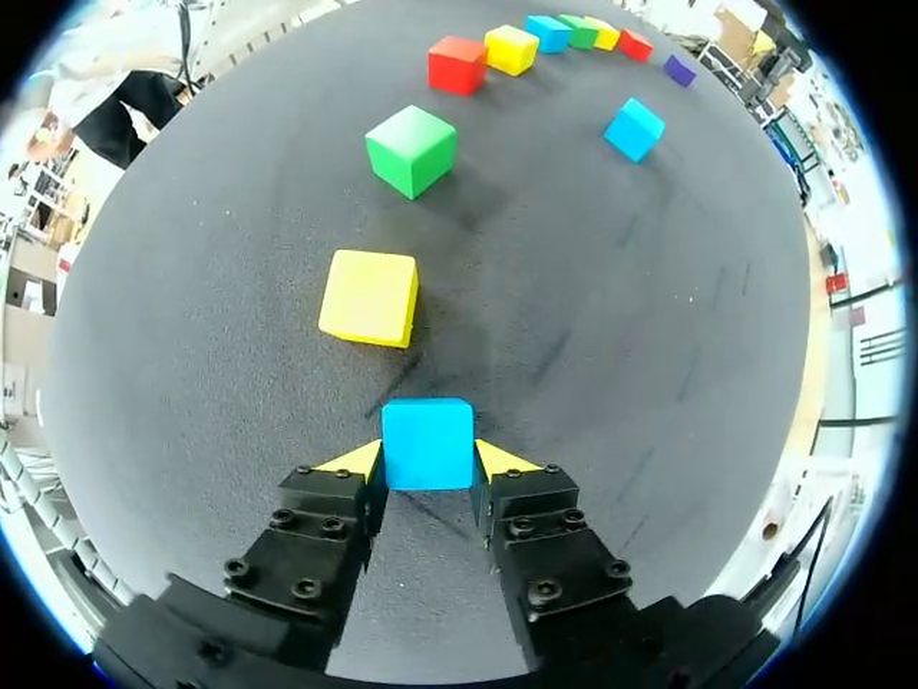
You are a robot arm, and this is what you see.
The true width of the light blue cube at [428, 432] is 3 centimeters.
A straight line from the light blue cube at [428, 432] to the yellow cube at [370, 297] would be 5 centimeters long.
